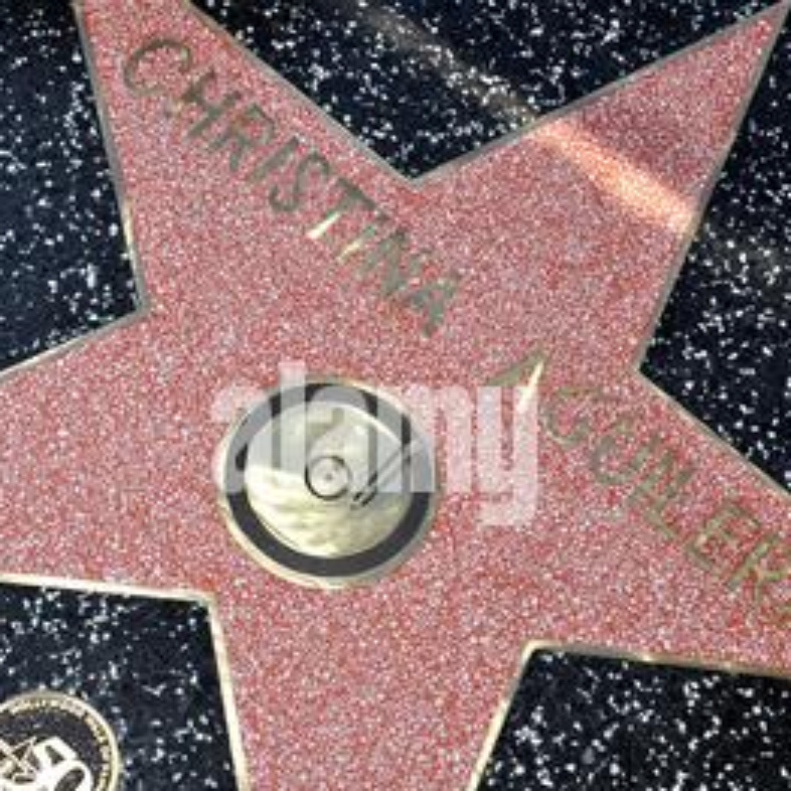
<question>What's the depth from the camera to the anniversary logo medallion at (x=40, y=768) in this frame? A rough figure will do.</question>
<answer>168 cm</answer>
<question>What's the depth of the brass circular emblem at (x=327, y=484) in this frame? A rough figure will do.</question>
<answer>173 cm</answer>
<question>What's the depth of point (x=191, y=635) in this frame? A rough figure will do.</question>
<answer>171 cm</answer>
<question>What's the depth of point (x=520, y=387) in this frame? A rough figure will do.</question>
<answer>178 cm</answer>
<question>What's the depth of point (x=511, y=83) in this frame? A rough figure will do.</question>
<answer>187 cm</answer>
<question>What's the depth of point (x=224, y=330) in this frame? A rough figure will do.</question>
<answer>177 cm</answer>
